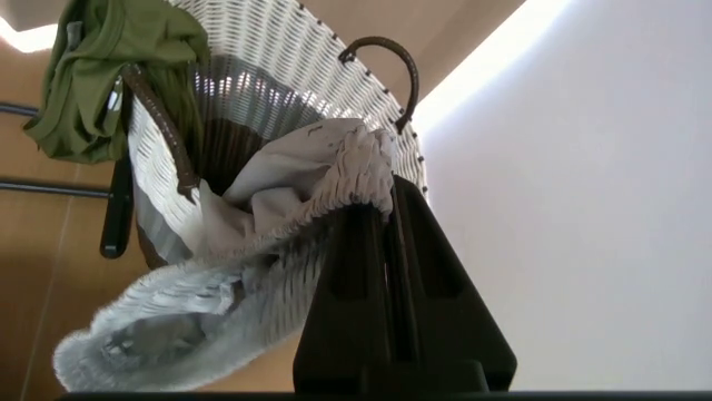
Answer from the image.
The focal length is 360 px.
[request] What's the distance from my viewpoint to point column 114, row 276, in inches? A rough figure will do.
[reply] 26
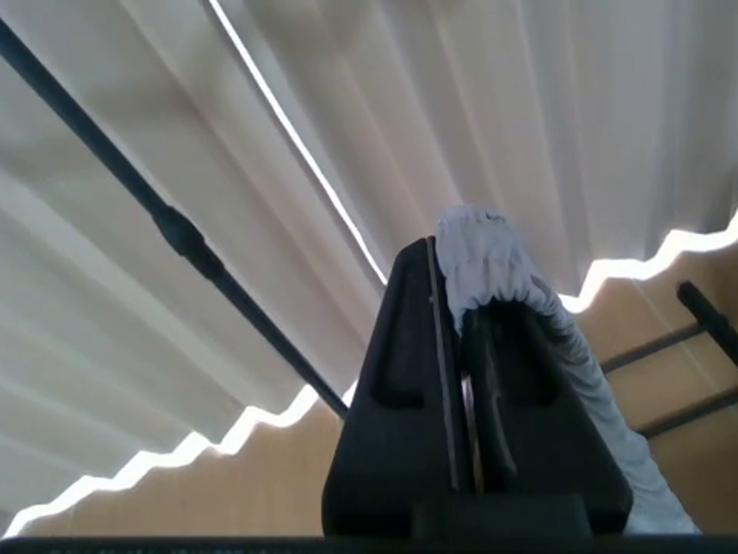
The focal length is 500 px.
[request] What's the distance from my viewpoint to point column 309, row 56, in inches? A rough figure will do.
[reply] 28
